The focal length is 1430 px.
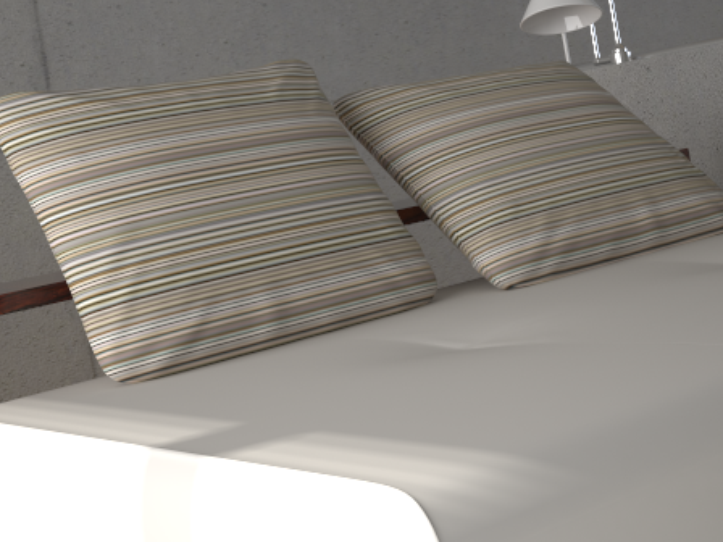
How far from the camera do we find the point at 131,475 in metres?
2.10

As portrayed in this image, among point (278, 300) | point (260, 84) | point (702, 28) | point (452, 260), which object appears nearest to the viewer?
point (278, 300)

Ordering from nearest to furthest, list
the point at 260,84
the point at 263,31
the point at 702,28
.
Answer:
1. the point at 260,84
2. the point at 263,31
3. the point at 702,28

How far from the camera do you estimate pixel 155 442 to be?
2.11 m

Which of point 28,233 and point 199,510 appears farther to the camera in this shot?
point 28,233

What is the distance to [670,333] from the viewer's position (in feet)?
7.28

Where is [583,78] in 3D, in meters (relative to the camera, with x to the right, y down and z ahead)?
(0.58, -0.50, 3.70)

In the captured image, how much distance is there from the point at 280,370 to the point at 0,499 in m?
0.51

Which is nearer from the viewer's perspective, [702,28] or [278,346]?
[278,346]

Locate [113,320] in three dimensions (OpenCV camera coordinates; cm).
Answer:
(-46, 9, 275)

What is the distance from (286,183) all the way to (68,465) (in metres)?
0.91

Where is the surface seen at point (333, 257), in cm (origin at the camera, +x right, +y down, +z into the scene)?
(-6, -3, 297)

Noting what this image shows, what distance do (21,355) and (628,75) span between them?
2448 mm

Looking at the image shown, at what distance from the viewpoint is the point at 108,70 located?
5.64 metres

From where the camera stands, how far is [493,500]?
5.21 ft

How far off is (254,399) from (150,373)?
47 centimetres

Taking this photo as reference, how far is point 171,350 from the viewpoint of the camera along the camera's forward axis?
2.75m

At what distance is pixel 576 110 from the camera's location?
11.5 feet

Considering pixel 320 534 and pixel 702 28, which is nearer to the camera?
pixel 320 534

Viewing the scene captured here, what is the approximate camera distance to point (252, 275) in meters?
2.87

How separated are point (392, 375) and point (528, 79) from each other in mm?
1461

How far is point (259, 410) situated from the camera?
2219 mm

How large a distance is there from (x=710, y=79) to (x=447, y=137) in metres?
1.63
